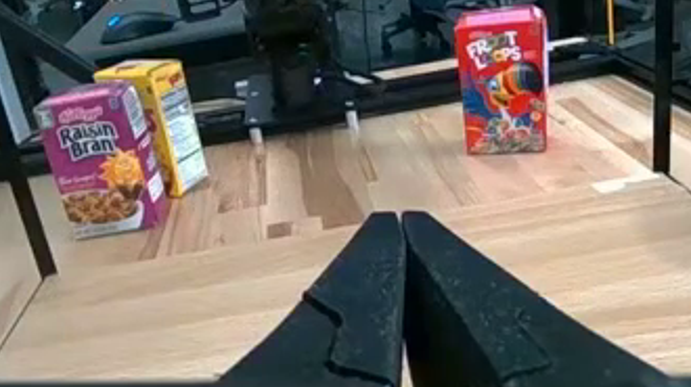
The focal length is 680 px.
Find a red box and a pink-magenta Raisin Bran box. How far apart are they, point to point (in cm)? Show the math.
Red box: at (499, 34), depth ~ 58.1 cm
Pink-magenta Raisin Bran box: at (93, 122), depth ~ 54.6 cm
Offset across the image ~ 34.3 cm
Depth offset = 58.1 - 54.6 = 3.5 cm
Straight-line distance = sqrt(offset across the image**2 + depth offset**2) = sqrt(34.3**2 + 3.5**2) = 34.5 cm
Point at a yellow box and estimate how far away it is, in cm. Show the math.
Position in the image: (153, 78)
Edges: (132, 62), (205, 177)
Size in the image = sqrt((205 - 132)**2 + (177 - 62)**2) = 136 px
Real size ~ 13.0 cm
Distance from the camera = focal length * real size / size in the image = 680 * 13.0 / 136 = 65.0 cm
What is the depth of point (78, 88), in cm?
56.0
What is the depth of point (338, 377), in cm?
5.8
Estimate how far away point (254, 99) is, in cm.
81.8
